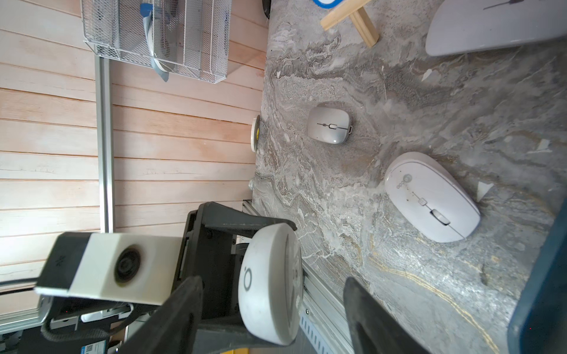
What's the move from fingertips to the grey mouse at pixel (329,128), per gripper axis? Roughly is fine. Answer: right 10 cm / up 0 cm / forward 28 cm
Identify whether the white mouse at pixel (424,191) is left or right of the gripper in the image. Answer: right
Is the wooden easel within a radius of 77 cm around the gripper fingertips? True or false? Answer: true
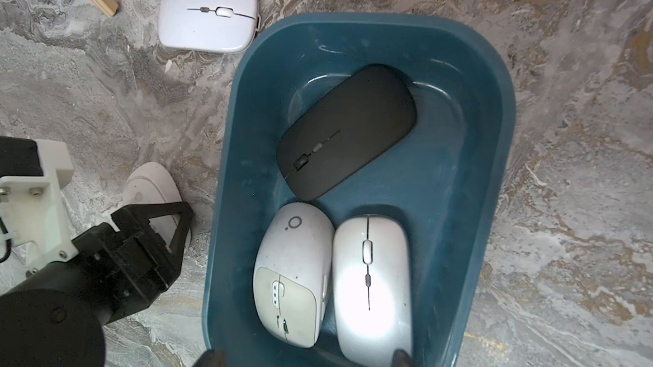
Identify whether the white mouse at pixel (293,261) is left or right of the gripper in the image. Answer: left
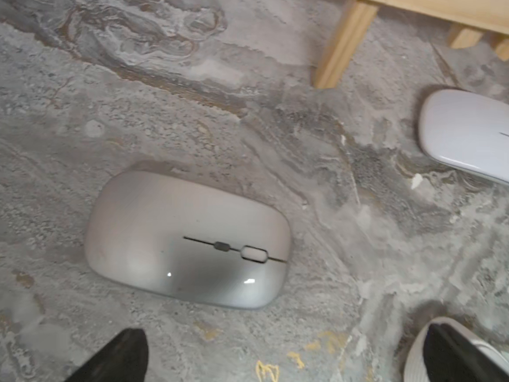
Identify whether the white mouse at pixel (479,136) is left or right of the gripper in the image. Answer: right
